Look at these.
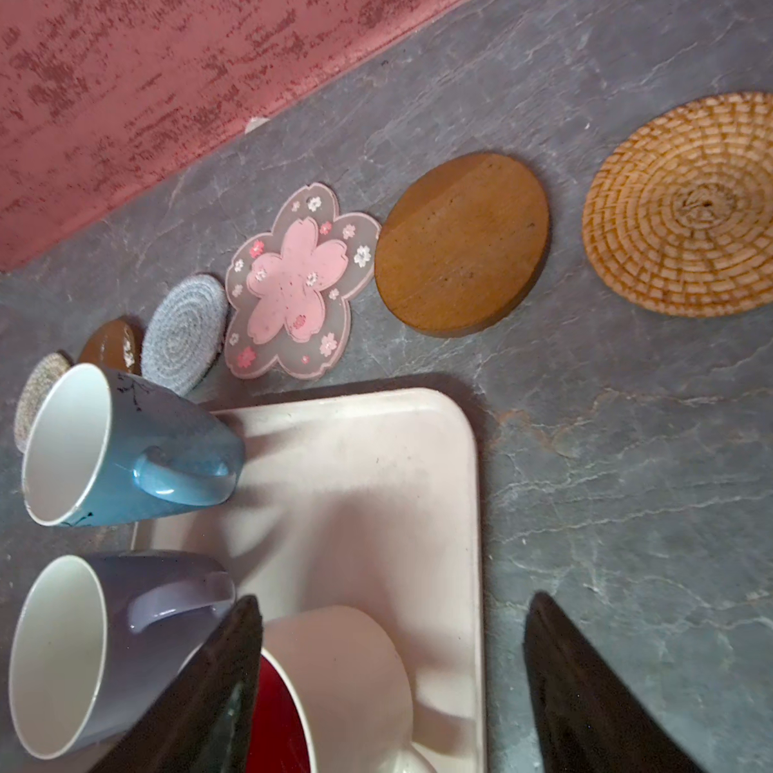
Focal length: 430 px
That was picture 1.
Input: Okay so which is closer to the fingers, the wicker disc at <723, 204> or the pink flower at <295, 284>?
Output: The wicker disc.
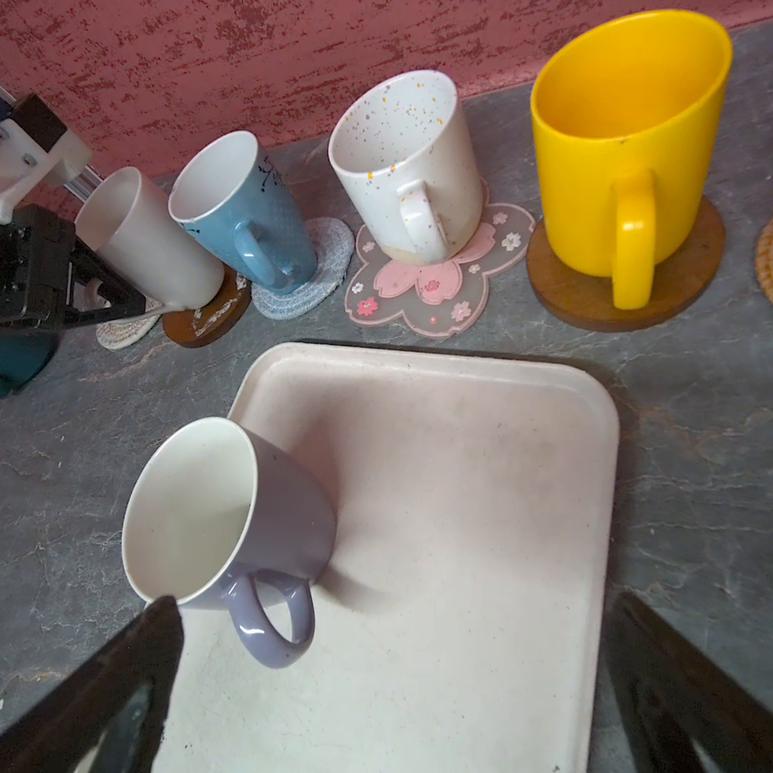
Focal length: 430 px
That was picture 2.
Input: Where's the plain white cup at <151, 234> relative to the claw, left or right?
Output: Left.
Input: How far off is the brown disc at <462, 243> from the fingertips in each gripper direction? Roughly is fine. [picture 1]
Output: Right 0.04m, then up 0.04m, then forward 0.20m.
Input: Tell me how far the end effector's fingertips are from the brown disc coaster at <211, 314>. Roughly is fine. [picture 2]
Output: 0.38m.
